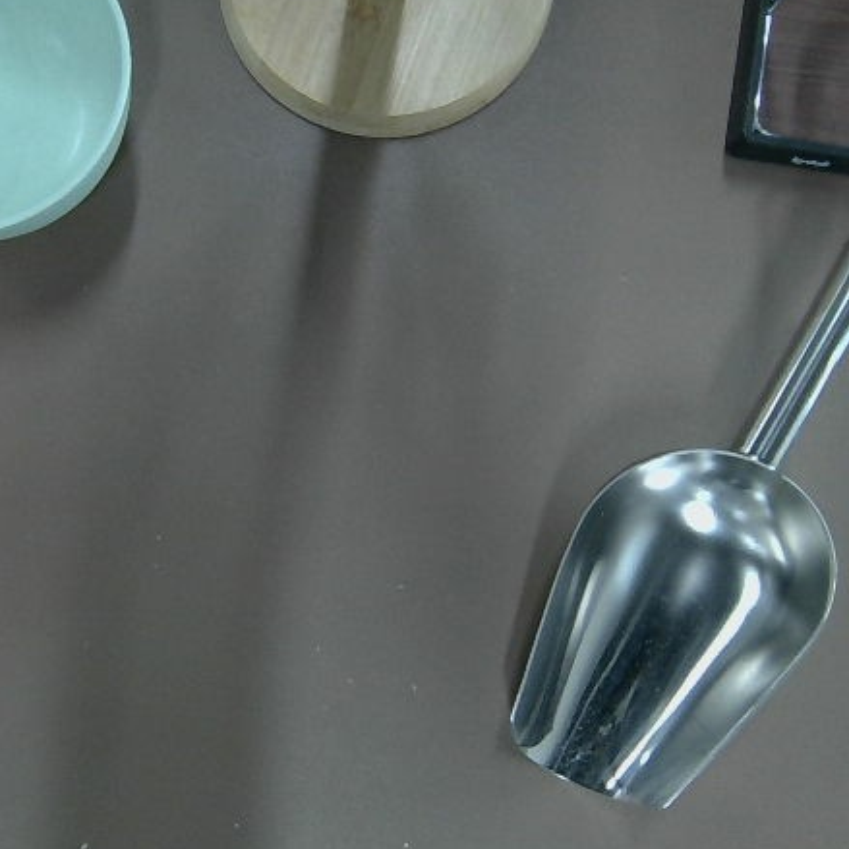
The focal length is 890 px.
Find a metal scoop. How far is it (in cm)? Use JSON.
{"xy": [683, 633], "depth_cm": 35.4}
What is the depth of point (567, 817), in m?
0.370
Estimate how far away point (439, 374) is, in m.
0.390
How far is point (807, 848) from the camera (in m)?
0.365
